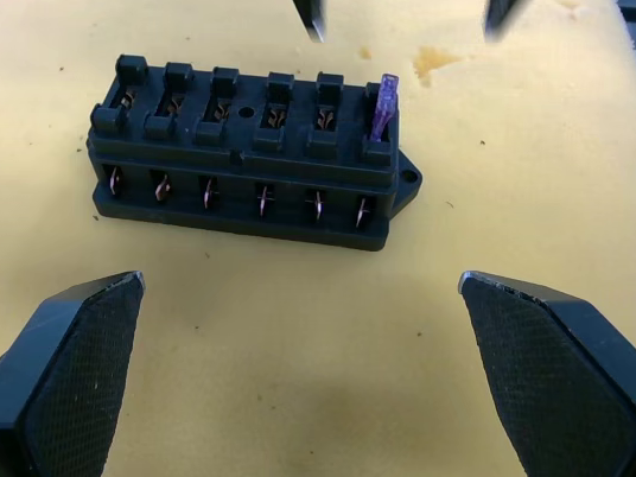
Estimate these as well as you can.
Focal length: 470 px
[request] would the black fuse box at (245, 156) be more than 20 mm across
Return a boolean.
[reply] true
